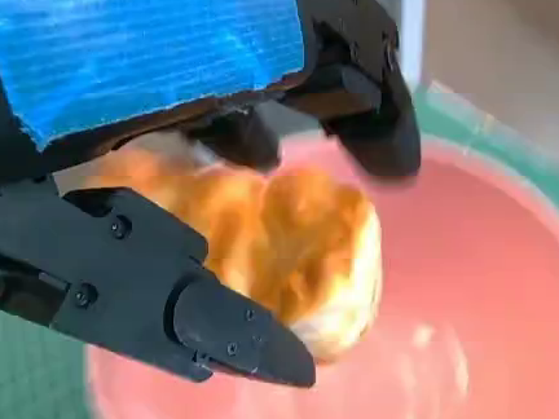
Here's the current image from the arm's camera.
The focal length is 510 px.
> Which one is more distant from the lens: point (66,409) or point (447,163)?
point (66,409)
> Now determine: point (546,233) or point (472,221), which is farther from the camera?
point (472,221)
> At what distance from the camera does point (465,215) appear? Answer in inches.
9 inches
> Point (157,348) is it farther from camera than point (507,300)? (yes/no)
no
